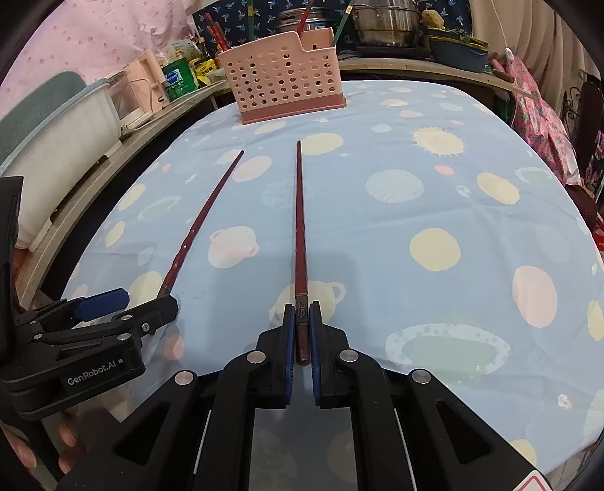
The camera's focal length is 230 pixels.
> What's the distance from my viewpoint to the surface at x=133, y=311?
10.9 centimeters
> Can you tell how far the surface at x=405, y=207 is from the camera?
16.2 centimeters
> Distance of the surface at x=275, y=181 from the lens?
21.8 centimeters
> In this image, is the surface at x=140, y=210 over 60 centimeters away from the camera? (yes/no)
no
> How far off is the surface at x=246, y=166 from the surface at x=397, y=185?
16.7 centimeters
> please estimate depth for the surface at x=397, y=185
17.8 centimeters
